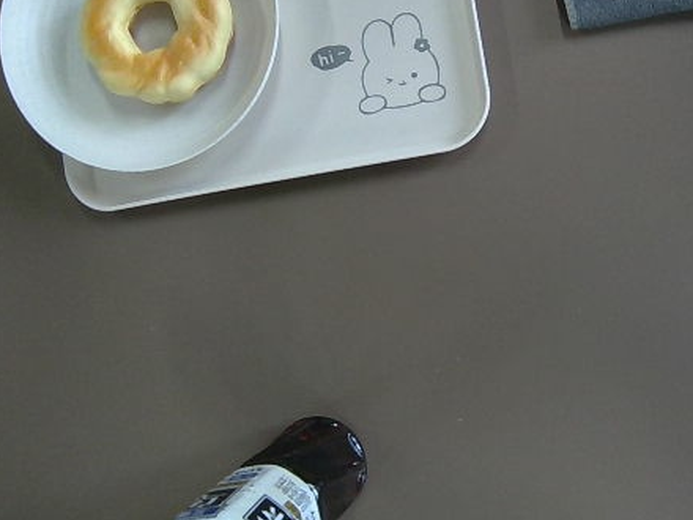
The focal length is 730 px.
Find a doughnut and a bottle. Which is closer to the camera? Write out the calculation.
Doughnut: at (117, 52), depth ≈ 48.7 cm
Bottle: at (254, 509), depth ≈ 34.2 cm
Comparison: 34.2 < 48.7
Closer to the camera: bottle
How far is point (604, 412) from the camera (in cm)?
45.6
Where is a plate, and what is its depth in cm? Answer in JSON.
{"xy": [49, 52], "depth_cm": 51.8}
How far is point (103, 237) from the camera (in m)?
0.52
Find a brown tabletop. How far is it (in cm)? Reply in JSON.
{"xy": [671, 338], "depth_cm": 45.1}
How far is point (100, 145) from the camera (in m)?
0.50
